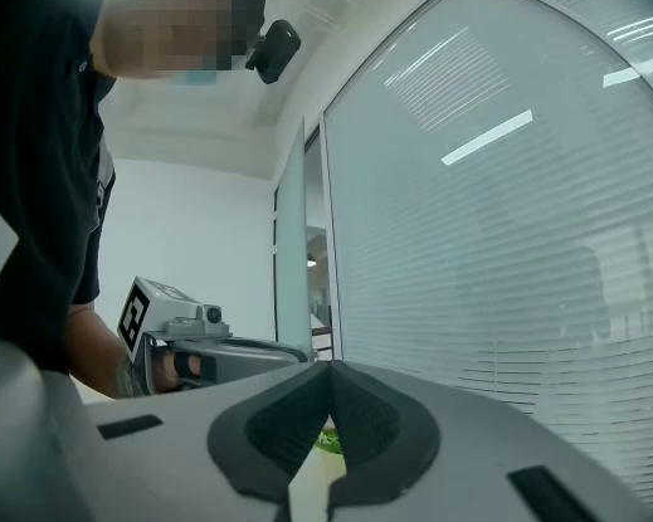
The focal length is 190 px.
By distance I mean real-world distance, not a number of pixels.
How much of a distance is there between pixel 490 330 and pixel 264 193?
1880mm

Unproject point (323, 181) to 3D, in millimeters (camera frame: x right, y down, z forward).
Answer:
(-13, -402, 922)

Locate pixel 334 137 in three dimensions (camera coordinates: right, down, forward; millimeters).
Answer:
(38, -639, 885)

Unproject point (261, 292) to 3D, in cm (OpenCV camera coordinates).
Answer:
(-56.0, 26.9, 156.8)

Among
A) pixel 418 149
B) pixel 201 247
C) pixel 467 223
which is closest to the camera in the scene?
pixel 467 223

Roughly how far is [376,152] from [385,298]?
521 millimetres

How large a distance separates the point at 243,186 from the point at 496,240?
188.0 cm

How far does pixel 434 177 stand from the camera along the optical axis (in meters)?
0.448

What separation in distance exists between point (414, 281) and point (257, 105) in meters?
2.266

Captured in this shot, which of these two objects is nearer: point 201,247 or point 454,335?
point 454,335

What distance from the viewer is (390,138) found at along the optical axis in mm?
577

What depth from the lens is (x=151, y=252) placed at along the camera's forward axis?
1.223 metres

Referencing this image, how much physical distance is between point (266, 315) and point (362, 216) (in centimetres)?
125.5

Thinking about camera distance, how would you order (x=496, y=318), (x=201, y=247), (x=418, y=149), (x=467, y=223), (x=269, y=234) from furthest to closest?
(x=269, y=234) > (x=201, y=247) > (x=418, y=149) > (x=467, y=223) > (x=496, y=318)

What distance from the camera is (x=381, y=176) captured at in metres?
0.615

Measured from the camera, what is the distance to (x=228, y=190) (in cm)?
159.3

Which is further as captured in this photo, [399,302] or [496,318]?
[399,302]

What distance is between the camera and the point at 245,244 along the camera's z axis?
157.6cm

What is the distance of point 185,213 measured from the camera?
1.395 meters

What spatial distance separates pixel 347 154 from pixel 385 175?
0.281 m

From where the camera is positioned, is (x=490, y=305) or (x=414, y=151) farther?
(x=414, y=151)

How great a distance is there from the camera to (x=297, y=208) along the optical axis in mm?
957

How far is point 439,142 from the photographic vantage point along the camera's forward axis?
1.402 ft
